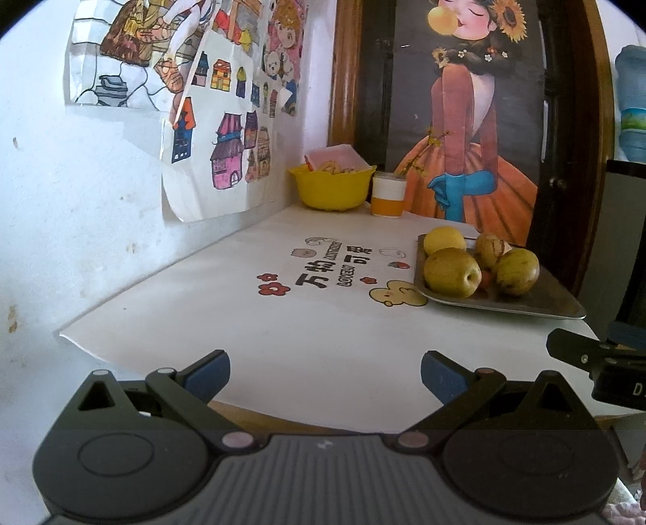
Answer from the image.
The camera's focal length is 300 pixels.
Q1. Depth ordering question: point column 372, row 120 in front of the lemon at column 443, row 239 relative to the camera? Answer yes or no.
A1. No

Q2. Depth ordering question: the orange-and-white cup at column 388, row 194 in front of the table at column 242, row 323 relative to the camera? Answer yes or no.
A2. No

Q3. Depth ordering question: point column 225, row 85 in front of point column 133, row 194 relative to the camera? Answer yes or no.
A3. No

Q4. Depth ordering question: point column 393, row 353 in front of point column 544, row 209 relative to the camera? Answer yes or no.
A4. Yes

Q5. Depth ordering question: point column 285, row 55 in front of point column 460, row 263 relative to the camera? Answer yes or no.
A5. No

Q6. What's the spatial distance between the table at column 242, row 323 and the lemon at column 443, row 239 in m?
A6. 0.282 metres or so.

